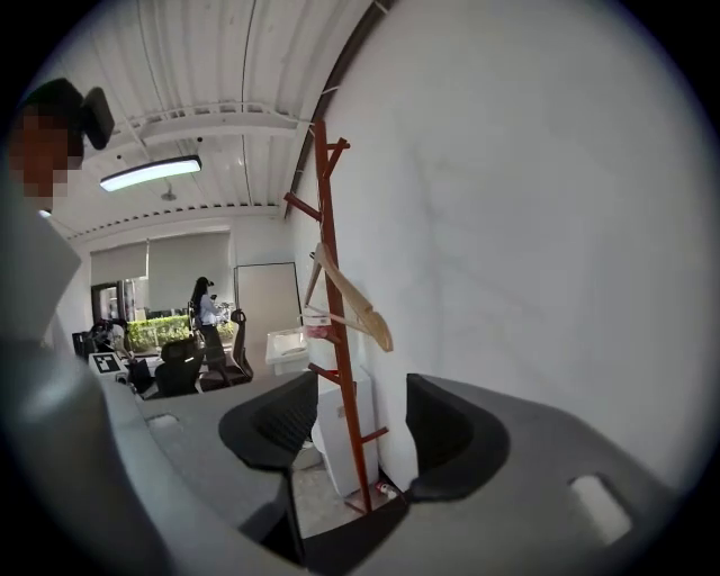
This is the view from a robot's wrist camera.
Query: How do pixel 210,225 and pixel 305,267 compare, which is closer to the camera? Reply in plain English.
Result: It's pixel 305,267.
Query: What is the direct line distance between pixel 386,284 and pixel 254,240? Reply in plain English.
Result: Roughly 2.89 m.
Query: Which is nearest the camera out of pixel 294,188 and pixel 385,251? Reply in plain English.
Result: Pretty sure it's pixel 385,251.
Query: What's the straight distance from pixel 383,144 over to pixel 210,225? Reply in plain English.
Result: My estimate is 3.28 m.
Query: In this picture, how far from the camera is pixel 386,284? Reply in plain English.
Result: 0.59 m or so.
